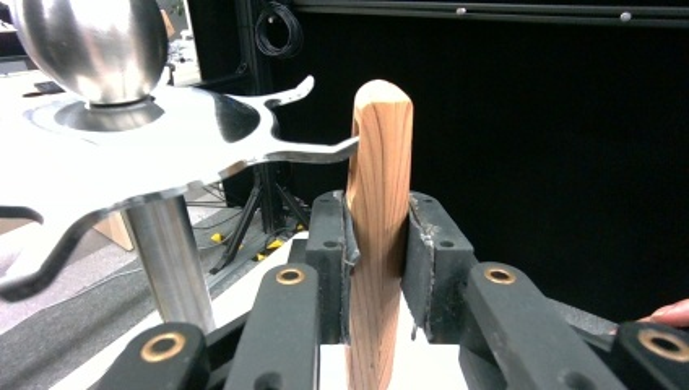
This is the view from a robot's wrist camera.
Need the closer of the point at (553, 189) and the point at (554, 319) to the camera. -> The point at (554, 319).
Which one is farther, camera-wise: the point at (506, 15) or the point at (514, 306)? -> The point at (506, 15).
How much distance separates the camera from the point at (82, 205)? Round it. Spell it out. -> Seven centimetres.
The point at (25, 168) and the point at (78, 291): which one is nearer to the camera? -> The point at (25, 168).
